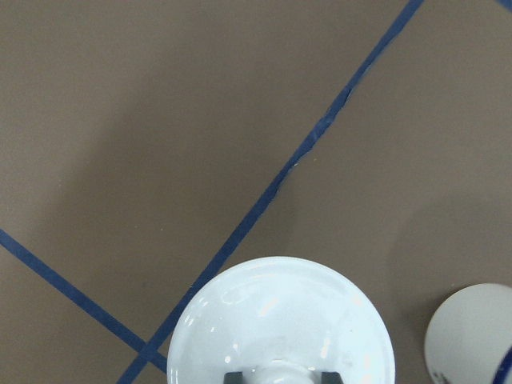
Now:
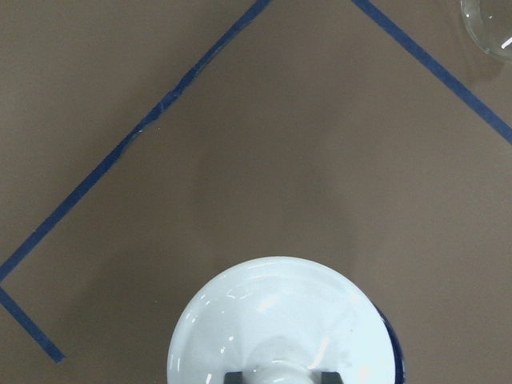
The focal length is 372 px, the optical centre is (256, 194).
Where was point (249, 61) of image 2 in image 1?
[402, 77]
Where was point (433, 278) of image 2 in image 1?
out of view
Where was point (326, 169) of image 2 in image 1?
[498, 183]
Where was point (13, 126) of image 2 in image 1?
[148, 175]
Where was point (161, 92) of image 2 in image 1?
[312, 120]
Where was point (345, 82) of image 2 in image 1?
[505, 89]
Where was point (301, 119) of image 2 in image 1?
[465, 133]
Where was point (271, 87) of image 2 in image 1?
[430, 103]
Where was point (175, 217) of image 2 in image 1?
[345, 253]
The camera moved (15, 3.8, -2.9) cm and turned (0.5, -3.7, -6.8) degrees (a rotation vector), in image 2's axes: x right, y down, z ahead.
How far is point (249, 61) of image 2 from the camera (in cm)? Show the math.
Match in image 1: (402, 77)
Lens distortion: small
With the camera's turn undone = (402, 77) rotated by (-0.5, 3.7, 6.8) degrees = (443, 97)
Shift in x = 443 - 249 = 194 px
Pixels from centre = 443 - 256 = 187 px
Depth = (focal length · move right - pixels from centre · move ahead) / shift = (372 · 15 - 187 · (-2.9)) / 194 = (5580 - (-542.3)) / 194 = 6122.3 / 194 = 31.6 cm
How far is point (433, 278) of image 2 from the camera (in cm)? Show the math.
Match in image 1: out of view, so can't triangulate
Depth by eye ≈ 29.9 cm
